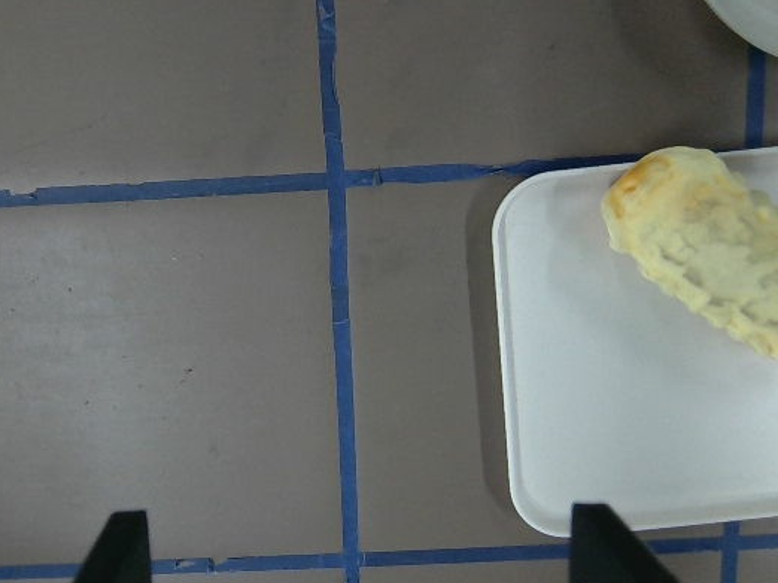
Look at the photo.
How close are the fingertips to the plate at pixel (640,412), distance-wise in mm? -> roughly 319 mm
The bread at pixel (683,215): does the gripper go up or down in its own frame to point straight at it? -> up
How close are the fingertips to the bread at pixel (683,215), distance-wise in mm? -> roughly 278 mm
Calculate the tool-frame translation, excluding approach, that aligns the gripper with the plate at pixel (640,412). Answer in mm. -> right 190 mm, down 50 mm
